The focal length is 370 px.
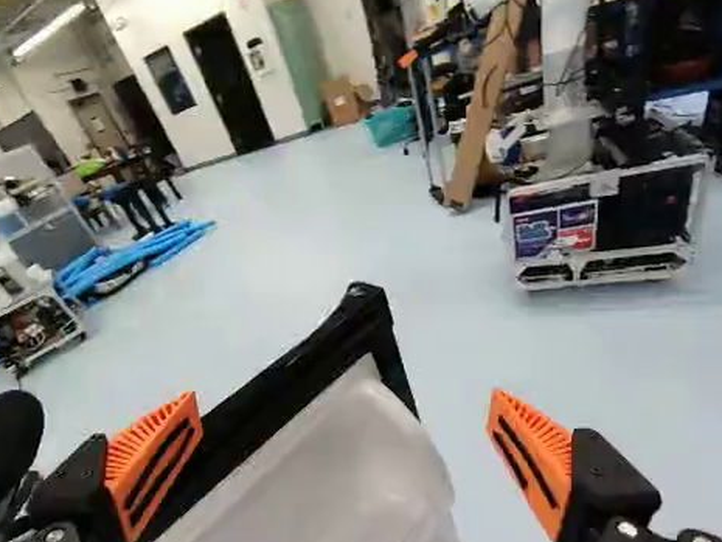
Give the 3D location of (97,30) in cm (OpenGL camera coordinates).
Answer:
(-490.6, 443.9, -716.5)

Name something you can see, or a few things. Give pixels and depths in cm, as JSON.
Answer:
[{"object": "door", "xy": [230, 84], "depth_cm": 686.8}, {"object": "wheeled case", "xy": [601, 225], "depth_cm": 127.9}]

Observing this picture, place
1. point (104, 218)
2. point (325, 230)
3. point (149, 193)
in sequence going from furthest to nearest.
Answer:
1. point (104, 218)
2. point (149, 193)
3. point (325, 230)

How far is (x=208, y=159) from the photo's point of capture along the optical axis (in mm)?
7596

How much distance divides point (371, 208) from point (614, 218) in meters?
1.792

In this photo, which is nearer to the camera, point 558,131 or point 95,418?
point 558,131

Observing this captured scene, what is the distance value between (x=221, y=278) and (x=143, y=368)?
876 mm

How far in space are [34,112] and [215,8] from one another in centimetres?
358.6

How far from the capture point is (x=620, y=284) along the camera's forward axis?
1393mm

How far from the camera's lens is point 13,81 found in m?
6.482

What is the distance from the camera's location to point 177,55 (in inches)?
267.82

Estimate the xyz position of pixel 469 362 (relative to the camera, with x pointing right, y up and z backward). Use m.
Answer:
(0.373, -0.319, -1.263)

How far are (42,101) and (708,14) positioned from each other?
29.147 feet

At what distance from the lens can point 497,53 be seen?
1.935m

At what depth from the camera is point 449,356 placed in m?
1.316

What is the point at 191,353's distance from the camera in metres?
1.836

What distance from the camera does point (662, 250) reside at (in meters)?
1.259
